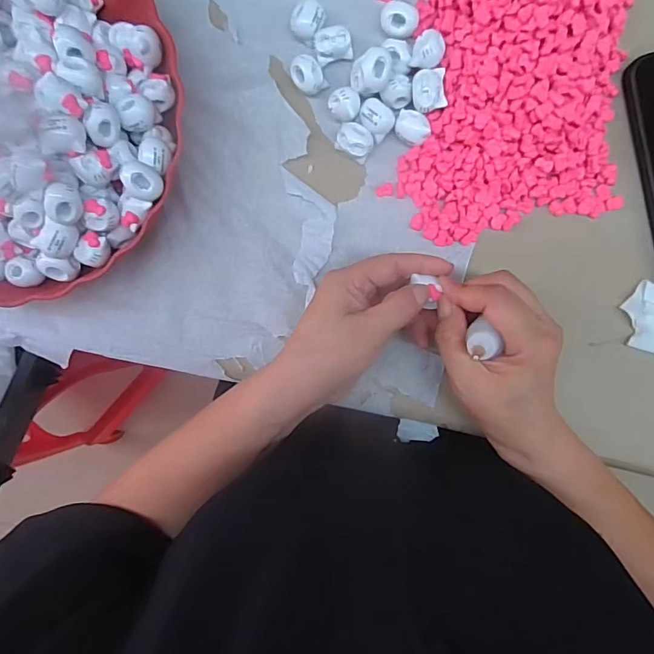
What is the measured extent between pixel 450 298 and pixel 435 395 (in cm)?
8.5

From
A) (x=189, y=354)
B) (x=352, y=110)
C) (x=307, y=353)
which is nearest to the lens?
(x=307, y=353)

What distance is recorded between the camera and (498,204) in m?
0.320

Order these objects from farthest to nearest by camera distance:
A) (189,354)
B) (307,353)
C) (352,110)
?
1. (189,354)
2. (352,110)
3. (307,353)

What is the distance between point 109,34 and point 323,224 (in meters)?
0.194

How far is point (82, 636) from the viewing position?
214 millimetres

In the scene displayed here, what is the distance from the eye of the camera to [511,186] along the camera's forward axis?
12.44 inches

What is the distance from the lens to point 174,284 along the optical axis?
33.5 cm

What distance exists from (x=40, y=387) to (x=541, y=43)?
638 mm

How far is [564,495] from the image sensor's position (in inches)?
11.22

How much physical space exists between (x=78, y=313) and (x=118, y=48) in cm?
18.5

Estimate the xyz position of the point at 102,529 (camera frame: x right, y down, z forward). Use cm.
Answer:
(-13.5, 12.1, 27.3)

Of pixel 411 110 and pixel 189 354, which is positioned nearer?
pixel 411 110

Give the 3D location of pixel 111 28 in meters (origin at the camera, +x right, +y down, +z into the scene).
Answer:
(-0.148, -0.204, 0.313)

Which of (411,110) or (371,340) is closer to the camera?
(371,340)

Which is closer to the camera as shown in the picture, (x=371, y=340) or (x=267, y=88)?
(x=371, y=340)

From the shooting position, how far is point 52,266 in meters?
0.303

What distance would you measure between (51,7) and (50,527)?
0.329 meters

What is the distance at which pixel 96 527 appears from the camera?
0.273m

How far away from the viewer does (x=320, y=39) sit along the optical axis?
0.309 meters

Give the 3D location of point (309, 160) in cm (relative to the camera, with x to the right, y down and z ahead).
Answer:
(-1.3, -12.0, 32.9)

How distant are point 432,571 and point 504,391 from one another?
20.7 centimetres

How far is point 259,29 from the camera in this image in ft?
1.071
